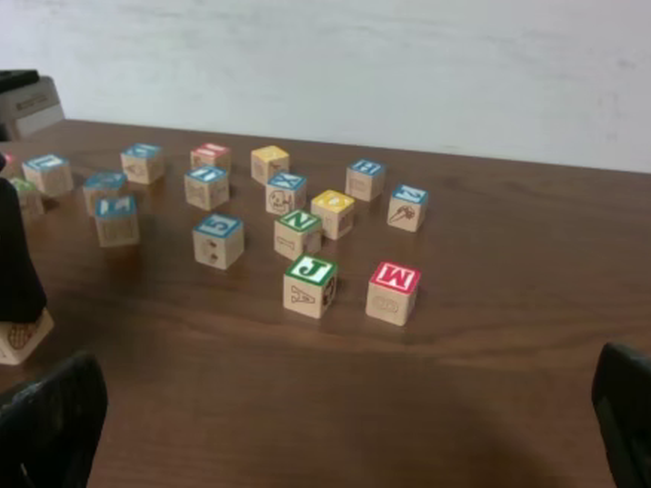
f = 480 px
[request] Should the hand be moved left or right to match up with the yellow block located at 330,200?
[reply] left
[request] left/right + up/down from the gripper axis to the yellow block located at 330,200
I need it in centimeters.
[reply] 1.1 cm left and 9.5 cm down
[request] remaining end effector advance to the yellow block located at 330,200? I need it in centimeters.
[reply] 33.1 cm
